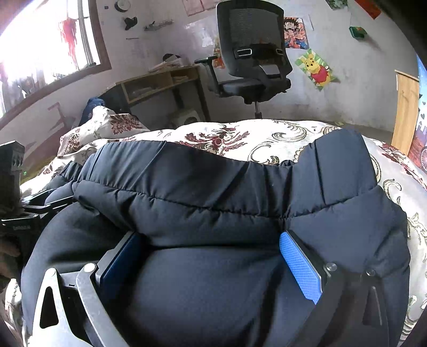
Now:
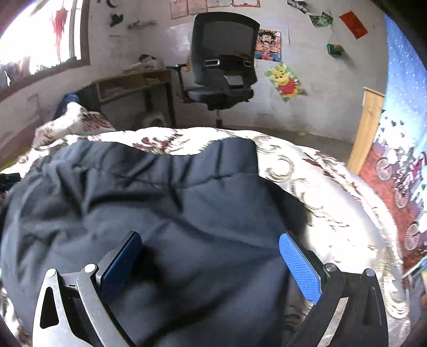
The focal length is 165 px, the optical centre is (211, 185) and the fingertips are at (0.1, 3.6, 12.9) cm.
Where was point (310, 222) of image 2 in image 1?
[410, 234]
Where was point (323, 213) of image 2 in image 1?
[418, 222]
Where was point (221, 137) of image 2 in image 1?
[285, 129]
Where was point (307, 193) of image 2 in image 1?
[401, 197]
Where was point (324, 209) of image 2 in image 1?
[419, 218]
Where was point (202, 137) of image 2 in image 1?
[260, 130]
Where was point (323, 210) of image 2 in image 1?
[418, 218]
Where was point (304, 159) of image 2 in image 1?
[384, 154]
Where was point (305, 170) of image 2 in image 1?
[390, 168]
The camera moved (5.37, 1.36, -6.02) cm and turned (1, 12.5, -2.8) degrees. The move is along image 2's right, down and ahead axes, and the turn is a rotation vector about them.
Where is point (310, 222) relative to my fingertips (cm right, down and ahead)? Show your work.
In image 1: (410, 234)
Lens distortion: too large to triangulate
Depth ≈ 14.7 cm
Right of the camera ≈ 10.5 cm
Down from the camera ≈ 3.9 cm
From the fingertips = (right, down, depth) - fingertips = (10.5, 3.9, 14.7) - (0.1, 3.6, 12.9) = (10.4, 0.3, 1.8) cm
Would closing now pinch that exact spot? no
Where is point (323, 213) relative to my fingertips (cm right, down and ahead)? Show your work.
In image 1: (418, 222)
Lens distortion: too large to triangulate
Depth ≈ 14.6 cm
Right of the camera ≈ 12.1 cm
Down from the camera ≈ 3.1 cm
From the fingertips = (right, down, depth) - fingertips = (12.1, 3.1, 14.6) - (0.1, 3.6, 12.9) = (12.0, -0.5, 1.7) cm
Would closing now pinch that exact spot? no
